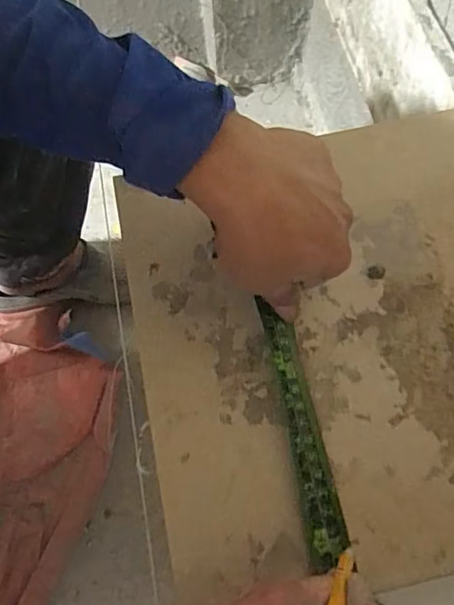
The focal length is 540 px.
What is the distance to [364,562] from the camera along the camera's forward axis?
1.008 ft

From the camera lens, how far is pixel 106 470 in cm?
71.2

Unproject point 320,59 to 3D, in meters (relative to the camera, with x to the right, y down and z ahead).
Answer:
(0.156, -0.406, 0.860)

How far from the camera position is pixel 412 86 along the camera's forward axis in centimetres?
49.7

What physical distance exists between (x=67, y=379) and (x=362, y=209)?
0.51 meters

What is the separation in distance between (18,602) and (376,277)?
57.2 centimetres

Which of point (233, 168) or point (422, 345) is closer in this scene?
point (233, 168)

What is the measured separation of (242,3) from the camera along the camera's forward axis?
2.505 ft

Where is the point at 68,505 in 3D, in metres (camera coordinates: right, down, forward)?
(-0.195, 0.247, 0.698)

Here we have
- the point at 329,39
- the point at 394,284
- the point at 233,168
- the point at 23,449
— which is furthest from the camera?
the point at 329,39

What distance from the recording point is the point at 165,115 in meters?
0.23

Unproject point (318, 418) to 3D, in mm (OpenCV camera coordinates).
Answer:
(56, 68, 335)

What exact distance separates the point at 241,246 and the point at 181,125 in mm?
66

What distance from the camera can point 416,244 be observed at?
0.37 meters

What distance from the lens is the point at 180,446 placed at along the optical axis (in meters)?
0.33

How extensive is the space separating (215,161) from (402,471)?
0.691 ft

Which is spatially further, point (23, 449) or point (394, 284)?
point (23, 449)

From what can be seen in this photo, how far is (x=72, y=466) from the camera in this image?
71.3 centimetres

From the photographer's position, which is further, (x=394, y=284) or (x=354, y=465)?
(x=394, y=284)

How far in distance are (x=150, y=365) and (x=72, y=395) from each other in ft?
1.40

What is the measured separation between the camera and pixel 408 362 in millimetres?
342

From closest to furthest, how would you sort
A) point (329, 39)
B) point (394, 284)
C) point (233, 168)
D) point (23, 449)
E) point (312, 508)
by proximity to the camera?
point (233, 168) → point (312, 508) → point (394, 284) → point (23, 449) → point (329, 39)
